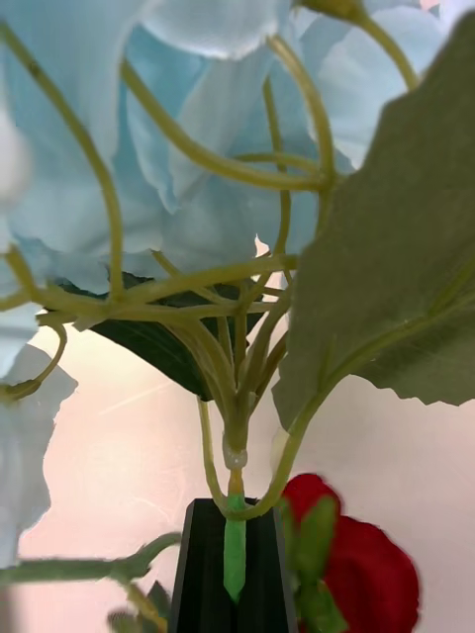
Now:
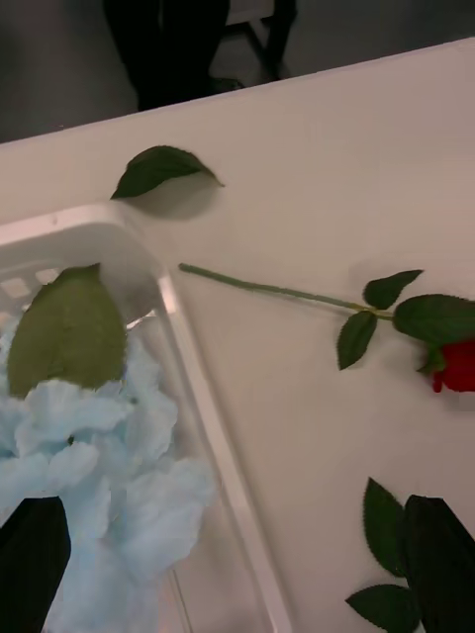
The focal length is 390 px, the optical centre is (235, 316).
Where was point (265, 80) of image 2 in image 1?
out of view
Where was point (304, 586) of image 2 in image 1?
out of view
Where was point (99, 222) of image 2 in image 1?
out of view
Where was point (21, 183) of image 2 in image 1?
out of view
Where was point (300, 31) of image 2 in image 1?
out of view
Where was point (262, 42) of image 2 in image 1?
out of view
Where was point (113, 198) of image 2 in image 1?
out of view
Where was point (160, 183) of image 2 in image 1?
out of view
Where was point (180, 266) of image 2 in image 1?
out of view
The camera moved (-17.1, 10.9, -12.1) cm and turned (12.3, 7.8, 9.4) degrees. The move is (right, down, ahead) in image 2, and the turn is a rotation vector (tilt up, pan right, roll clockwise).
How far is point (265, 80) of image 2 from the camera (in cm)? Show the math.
Match in image 1: out of view, so can't triangulate
Estimated depth ≈ 140.4 cm
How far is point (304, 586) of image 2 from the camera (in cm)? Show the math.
Match in image 1: out of view, so can't triangulate
Estimated depth ≈ 30.8 cm
